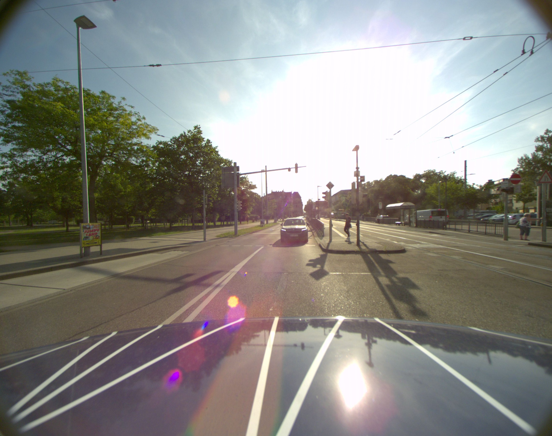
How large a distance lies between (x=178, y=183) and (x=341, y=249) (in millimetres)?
17736

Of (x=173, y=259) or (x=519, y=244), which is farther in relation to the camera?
(x=519, y=244)

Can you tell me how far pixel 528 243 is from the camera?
34.2 feet

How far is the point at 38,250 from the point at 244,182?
29.6 meters

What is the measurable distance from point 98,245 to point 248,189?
30651 millimetres

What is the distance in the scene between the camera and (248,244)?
12.5 m

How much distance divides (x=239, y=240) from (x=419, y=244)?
11306 millimetres

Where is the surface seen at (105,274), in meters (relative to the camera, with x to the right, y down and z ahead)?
(-5.34, 1.69, 6.02)

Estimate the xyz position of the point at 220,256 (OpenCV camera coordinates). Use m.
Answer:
(-2.58, 1.64, 8.82)

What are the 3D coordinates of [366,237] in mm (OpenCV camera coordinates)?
(6497, 1250, 14035)

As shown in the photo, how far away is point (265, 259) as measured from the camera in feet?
25.9

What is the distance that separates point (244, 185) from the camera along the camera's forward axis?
4028 centimetres

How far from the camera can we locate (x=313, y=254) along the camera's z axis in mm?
8627

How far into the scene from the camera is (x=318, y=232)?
17.1 meters

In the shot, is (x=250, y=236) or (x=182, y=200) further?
(x=182, y=200)

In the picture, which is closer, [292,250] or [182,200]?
[292,250]

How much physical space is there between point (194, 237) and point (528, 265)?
1787cm

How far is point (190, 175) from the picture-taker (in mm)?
21754

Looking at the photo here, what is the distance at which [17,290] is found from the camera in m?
4.67

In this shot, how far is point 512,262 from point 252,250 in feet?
31.9

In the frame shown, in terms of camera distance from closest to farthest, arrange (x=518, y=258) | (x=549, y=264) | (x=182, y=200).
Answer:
(x=549, y=264) → (x=518, y=258) → (x=182, y=200)

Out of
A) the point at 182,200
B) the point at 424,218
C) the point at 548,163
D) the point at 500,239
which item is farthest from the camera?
the point at 548,163

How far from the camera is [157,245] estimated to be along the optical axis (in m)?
11.7
